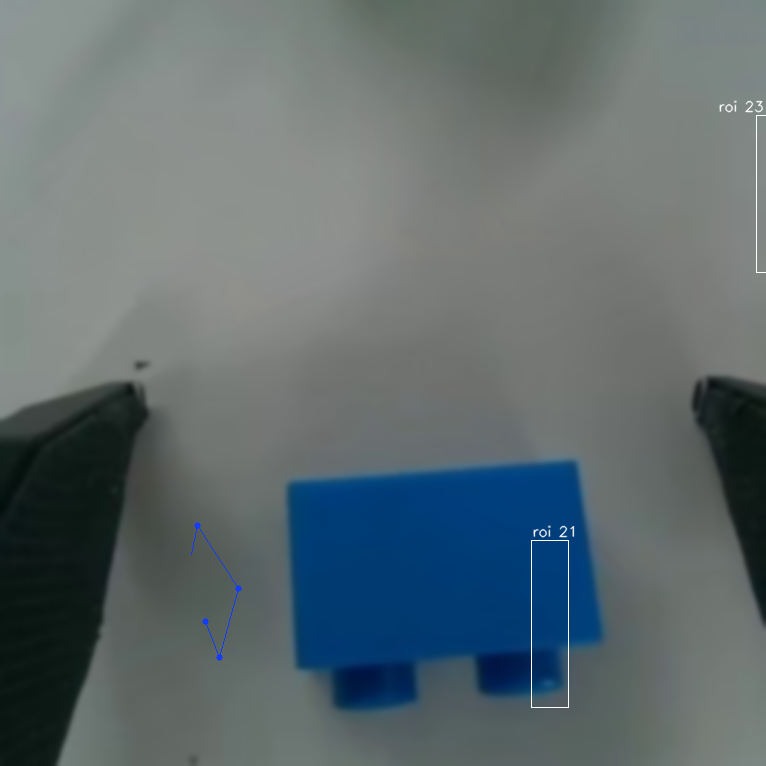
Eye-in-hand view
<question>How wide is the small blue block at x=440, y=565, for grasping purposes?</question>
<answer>0.7 inches</answer>
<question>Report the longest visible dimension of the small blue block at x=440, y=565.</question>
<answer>1.2 inches</answer>
